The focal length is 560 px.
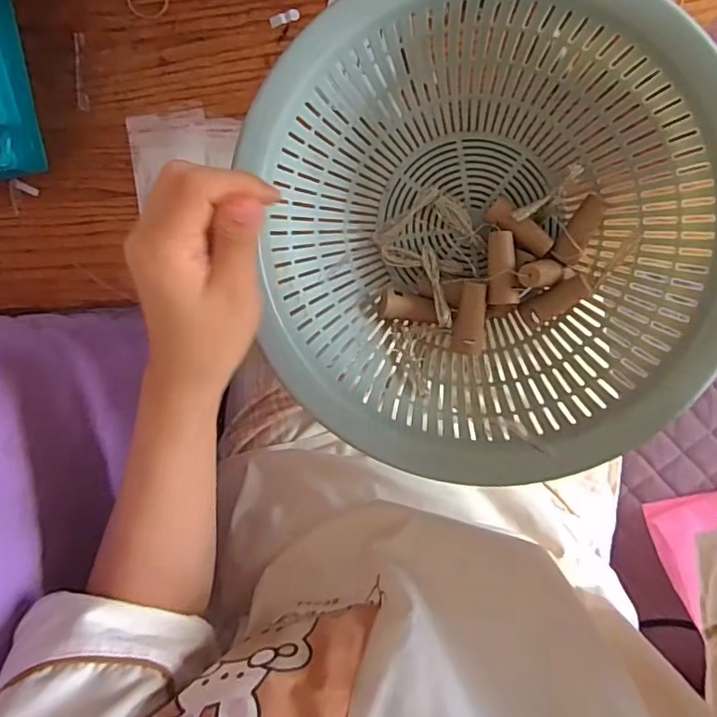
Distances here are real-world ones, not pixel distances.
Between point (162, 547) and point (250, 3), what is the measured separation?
0.364 m

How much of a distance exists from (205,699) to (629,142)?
0.383m

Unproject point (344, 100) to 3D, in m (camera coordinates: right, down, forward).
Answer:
(-0.008, -0.165, 0.341)

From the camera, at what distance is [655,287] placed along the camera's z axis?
0.350 metres

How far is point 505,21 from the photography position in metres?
0.310

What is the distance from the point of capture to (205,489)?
1.089 ft

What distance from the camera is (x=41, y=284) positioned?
1.460 ft

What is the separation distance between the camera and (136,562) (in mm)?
323

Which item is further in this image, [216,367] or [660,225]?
[660,225]

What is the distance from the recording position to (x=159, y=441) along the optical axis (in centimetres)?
29.1

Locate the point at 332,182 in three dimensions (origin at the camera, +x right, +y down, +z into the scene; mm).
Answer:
(-17, -124, 379)

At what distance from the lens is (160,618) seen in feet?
1.104

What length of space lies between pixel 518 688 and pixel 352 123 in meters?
0.323

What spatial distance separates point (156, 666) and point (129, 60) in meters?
0.390

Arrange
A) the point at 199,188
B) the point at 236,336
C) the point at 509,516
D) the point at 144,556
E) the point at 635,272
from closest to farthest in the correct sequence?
1. the point at 199,188
2. the point at 236,336
3. the point at 144,556
4. the point at 635,272
5. the point at 509,516

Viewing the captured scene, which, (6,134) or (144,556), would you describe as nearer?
(144,556)

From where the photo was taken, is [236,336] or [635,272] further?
[635,272]

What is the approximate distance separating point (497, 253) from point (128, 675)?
1.023 feet

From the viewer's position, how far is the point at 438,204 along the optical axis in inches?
15.48

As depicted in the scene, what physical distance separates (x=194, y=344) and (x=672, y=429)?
0.455 metres

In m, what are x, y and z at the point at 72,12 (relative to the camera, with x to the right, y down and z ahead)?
(-0.211, -0.257, 0.394)

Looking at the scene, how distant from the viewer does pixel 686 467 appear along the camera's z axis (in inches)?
20.39

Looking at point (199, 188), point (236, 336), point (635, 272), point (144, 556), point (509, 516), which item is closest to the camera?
point (199, 188)
